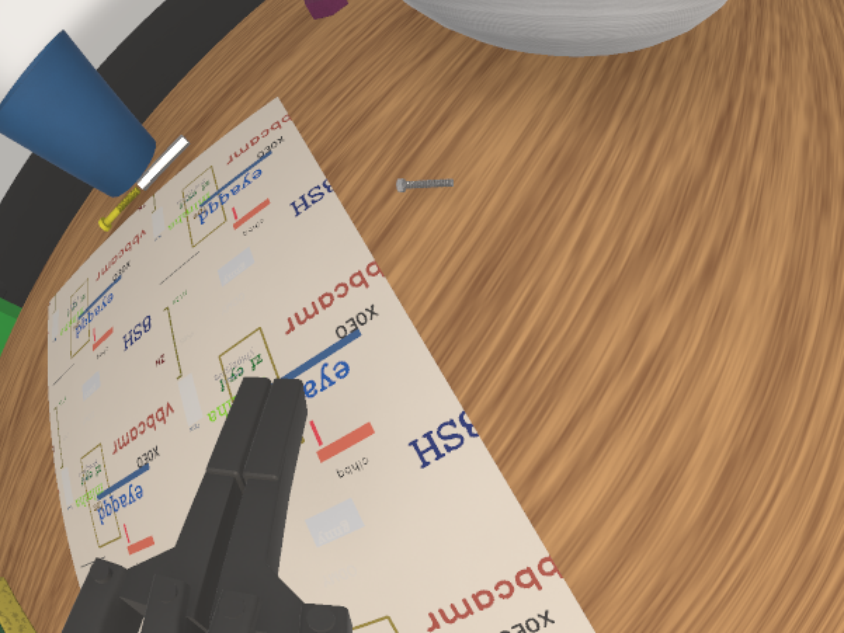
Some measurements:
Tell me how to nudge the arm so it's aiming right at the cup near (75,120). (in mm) Left by 147 millimeters; up by 79 millimeters
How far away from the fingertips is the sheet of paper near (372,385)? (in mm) 31 millimeters
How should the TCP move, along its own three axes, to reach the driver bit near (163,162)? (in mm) Left by 105 millimeters; up by 42 millimeters; forward by 144 millimeters
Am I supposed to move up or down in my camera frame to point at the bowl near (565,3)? Up
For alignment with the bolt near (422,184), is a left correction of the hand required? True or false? False
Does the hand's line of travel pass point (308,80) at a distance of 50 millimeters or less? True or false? False
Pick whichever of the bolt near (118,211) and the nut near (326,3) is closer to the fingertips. The bolt
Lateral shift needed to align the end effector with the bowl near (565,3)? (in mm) Right by 83 millimeters
